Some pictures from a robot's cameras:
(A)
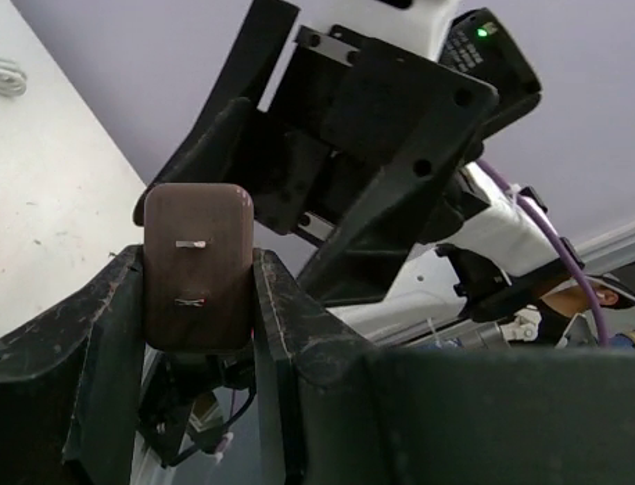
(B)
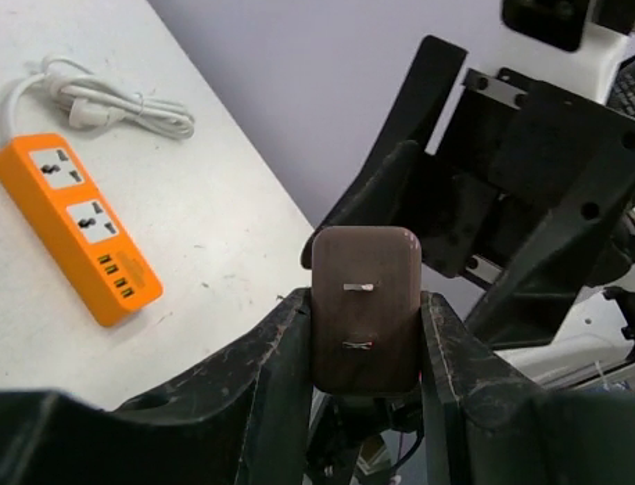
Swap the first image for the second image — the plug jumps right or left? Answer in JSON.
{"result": "right"}
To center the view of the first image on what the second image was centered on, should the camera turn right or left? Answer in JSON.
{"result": "left"}
